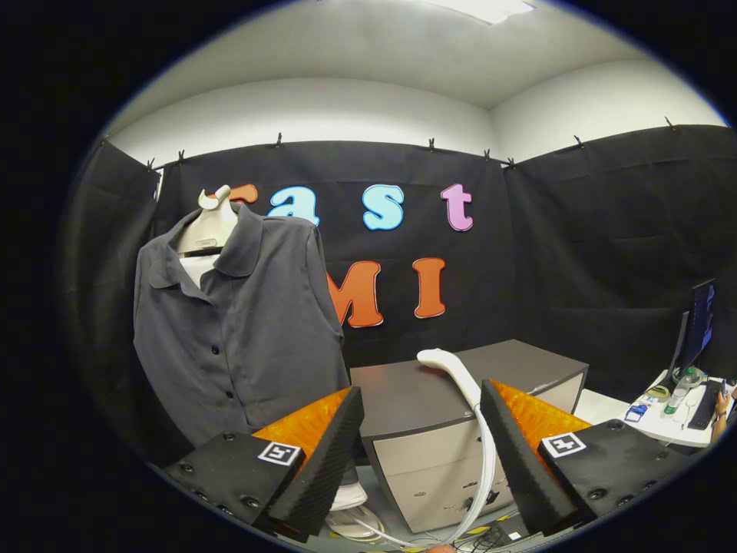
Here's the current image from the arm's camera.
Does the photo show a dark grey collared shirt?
yes
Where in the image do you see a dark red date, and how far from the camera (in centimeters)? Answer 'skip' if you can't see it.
skip
